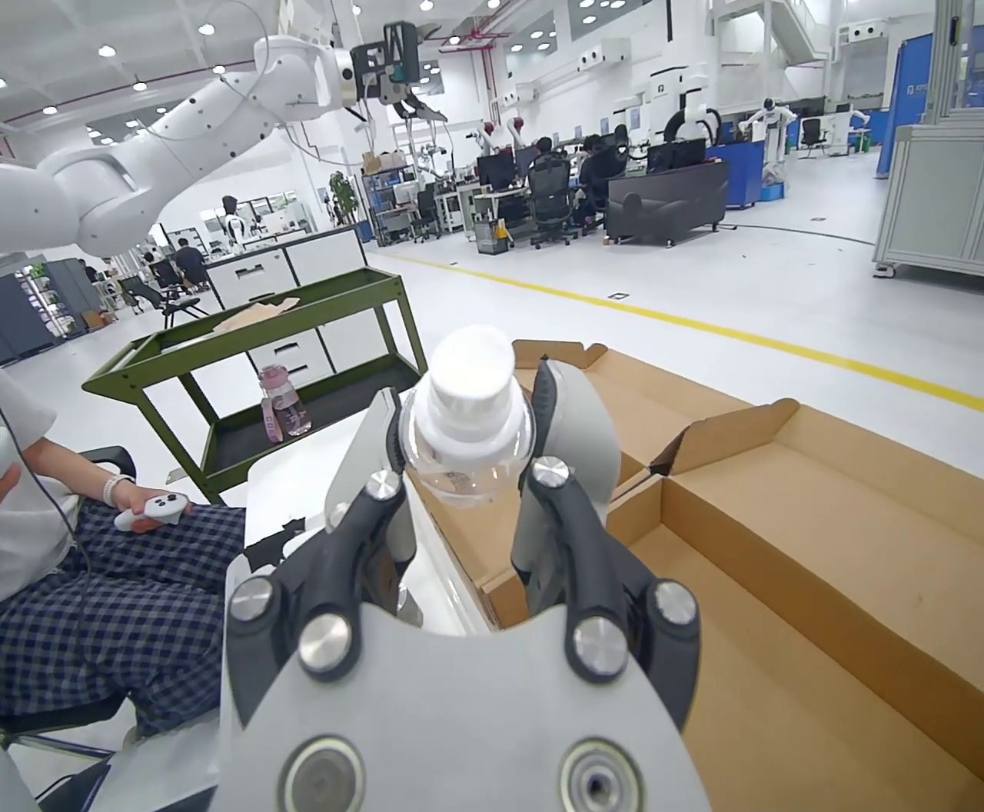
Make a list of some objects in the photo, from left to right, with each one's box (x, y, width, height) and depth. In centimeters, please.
green metal cart: [82, 268, 345, 234], 113.0 cm
black office chair: [121, 277, 87, 52], 476.4 cm
pink water bottle: [260, 364, 51, 73], 108.1 cm
green potted plant: [329, 171, 43, 71], 586.4 cm
black office chair: [412, 183, 28, 60], 613.0 cm
brown cardboard box: [415, 341, 334, 286], 54.6 cm
black computer monitor: [477, 152, 39, 39], 464.8 cm
black computer monitor: [515, 146, 22, 34], 440.5 cm
black office chair: [527, 153, 50, 97], 404.5 cm
black computer monitor: [647, 138, 59, 36], 335.2 cm
black office chair: [801, 118, 25, 40], 536.7 cm

